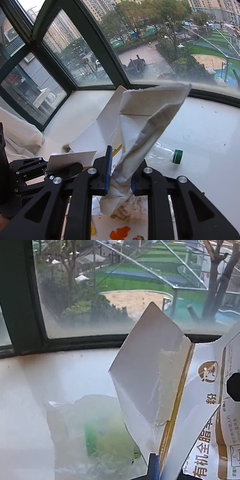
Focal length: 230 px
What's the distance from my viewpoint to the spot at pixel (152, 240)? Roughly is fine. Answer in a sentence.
The spot at pixel (152, 240) lies at roughly 356 millimeters from the camera.
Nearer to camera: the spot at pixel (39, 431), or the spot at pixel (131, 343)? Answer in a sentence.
Comparing the spot at pixel (39, 431) and the spot at pixel (131, 343), the smaller distance from the camera belongs to the spot at pixel (131, 343).
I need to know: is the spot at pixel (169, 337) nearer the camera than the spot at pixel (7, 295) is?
Yes.
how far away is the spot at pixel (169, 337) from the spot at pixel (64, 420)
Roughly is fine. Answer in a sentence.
In the real scene, the spot at pixel (64, 420) and the spot at pixel (169, 337) are separated by 155 millimeters, point to point.
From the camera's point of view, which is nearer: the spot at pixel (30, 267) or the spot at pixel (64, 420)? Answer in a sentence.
Of the spot at pixel (30, 267) and the spot at pixel (64, 420), nearest the camera position is the spot at pixel (64, 420).
